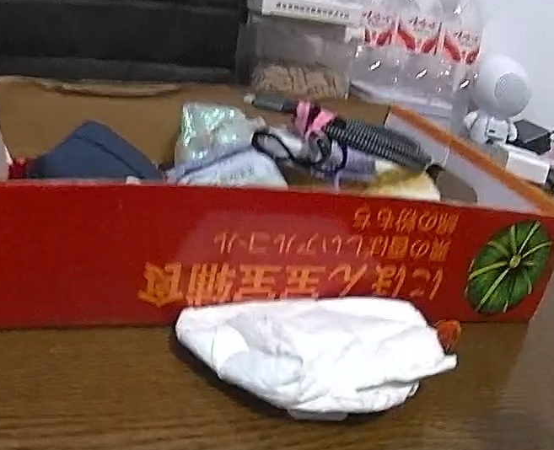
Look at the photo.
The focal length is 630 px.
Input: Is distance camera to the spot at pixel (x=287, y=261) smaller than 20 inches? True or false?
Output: true
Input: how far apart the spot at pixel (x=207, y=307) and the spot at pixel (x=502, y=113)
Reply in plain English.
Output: Best guess: 24.5 inches.
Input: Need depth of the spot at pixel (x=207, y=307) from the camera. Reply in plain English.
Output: I'd say 10.8 inches.
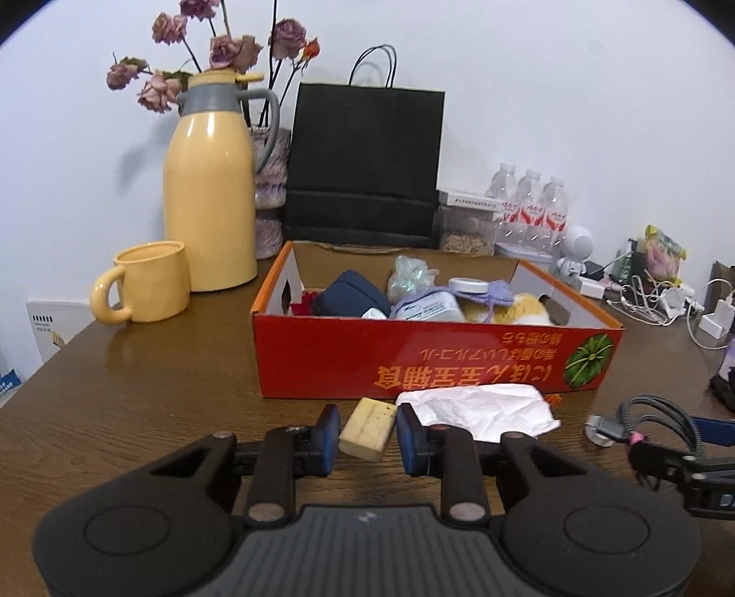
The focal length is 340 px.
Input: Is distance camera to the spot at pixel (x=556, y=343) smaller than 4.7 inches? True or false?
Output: false
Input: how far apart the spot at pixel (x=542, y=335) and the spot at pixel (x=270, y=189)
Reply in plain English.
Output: Best guess: 19.0 inches.
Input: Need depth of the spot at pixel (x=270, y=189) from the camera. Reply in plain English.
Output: I'd say 20.9 inches.
